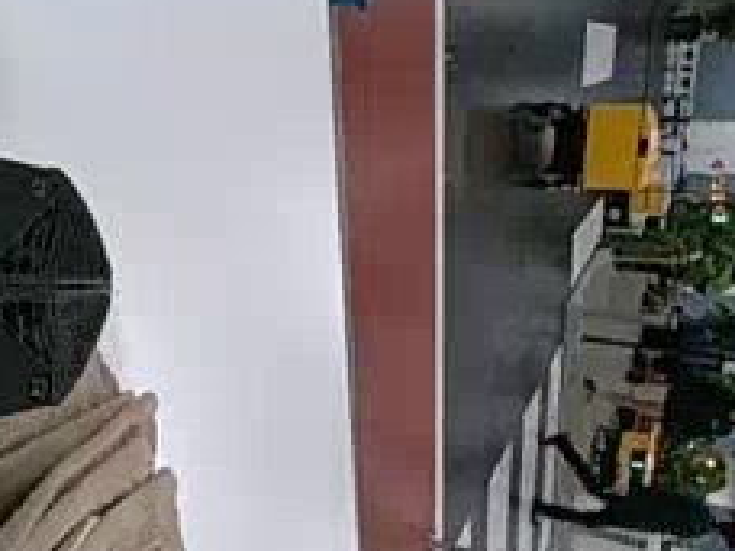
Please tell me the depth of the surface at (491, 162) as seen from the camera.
Around 389.0 centimeters
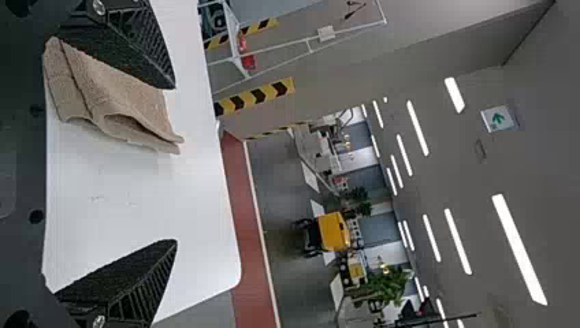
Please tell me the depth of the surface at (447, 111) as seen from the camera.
Around 450.1 centimeters
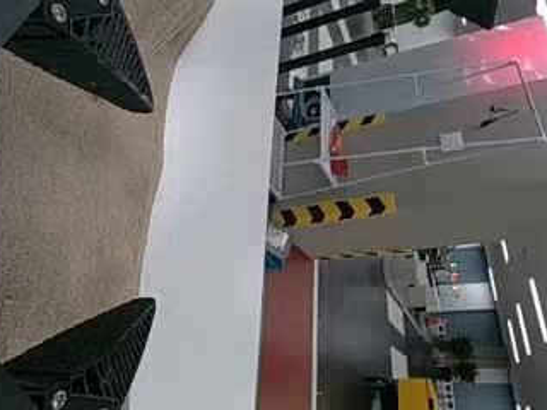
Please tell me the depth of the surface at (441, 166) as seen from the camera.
Around 208.9 centimeters
